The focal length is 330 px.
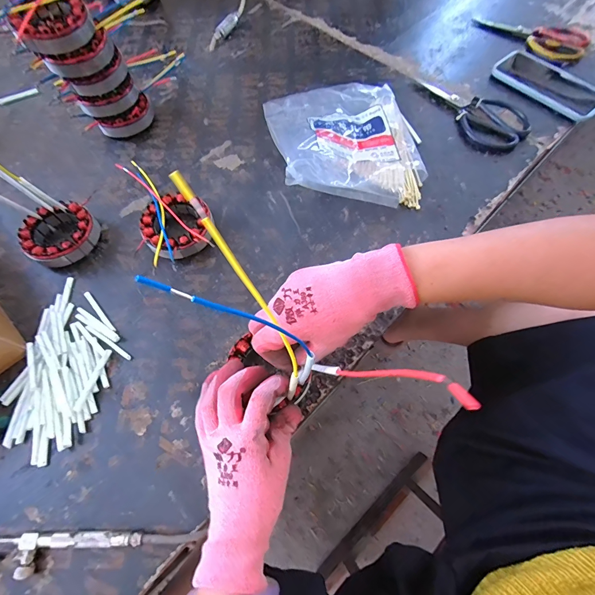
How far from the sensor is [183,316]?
1.272 ft

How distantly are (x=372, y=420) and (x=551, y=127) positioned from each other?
703mm

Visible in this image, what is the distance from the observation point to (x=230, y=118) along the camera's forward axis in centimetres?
52.7

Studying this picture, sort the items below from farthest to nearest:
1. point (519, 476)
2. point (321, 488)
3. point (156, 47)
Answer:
point (321, 488), point (156, 47), point (519, 476)

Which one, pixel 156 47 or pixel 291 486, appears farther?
pixel 291 486

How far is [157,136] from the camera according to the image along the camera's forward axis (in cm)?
51.5

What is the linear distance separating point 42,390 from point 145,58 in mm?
575

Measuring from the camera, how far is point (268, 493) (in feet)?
0.87

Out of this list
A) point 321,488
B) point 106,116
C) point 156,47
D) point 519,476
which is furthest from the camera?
point 321,488

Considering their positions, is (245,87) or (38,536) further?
(245,87)

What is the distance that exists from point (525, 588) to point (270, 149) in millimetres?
579

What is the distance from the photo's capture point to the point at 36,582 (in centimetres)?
28.3

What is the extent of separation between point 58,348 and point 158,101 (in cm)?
42.7

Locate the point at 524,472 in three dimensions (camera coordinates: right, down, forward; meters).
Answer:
(0.282, 0.217, 0.408)

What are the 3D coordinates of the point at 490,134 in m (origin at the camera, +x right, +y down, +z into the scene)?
(0.286, -0.241, 0.485)

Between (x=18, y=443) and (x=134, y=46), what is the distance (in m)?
0.68

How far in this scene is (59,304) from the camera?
38.9 cm

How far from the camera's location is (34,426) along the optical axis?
0.33 meters

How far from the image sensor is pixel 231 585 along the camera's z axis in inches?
9.04

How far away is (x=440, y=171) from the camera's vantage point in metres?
0.47

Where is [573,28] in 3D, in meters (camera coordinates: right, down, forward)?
(0.493, -0.481, 0.587)

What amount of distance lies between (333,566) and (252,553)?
632 mm

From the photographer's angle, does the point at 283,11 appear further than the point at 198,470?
Yes
